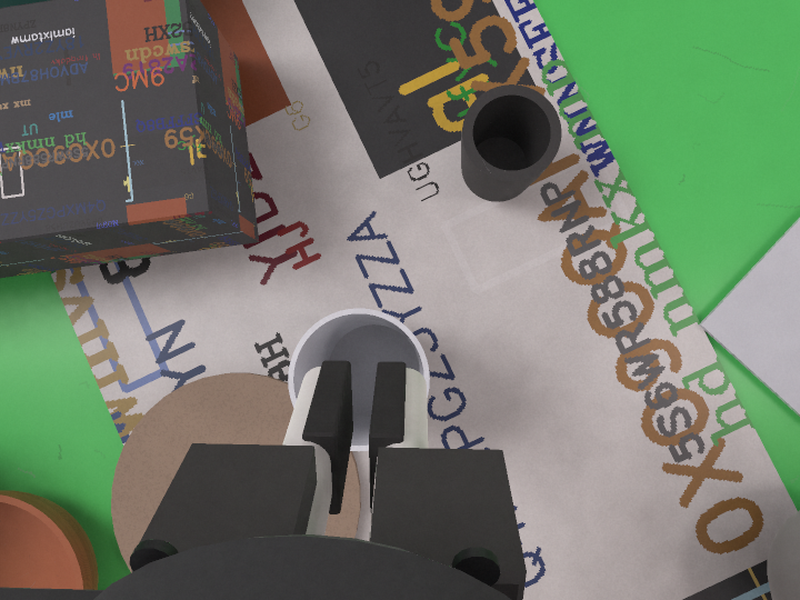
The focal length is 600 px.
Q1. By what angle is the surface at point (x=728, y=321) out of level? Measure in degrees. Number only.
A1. 0

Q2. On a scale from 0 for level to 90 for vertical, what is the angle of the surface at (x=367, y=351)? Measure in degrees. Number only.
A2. 0

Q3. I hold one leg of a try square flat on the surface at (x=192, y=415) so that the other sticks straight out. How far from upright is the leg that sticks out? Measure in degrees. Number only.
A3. 0

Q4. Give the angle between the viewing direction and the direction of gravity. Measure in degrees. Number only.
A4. 5

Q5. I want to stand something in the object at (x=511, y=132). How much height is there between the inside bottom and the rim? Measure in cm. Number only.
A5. 4

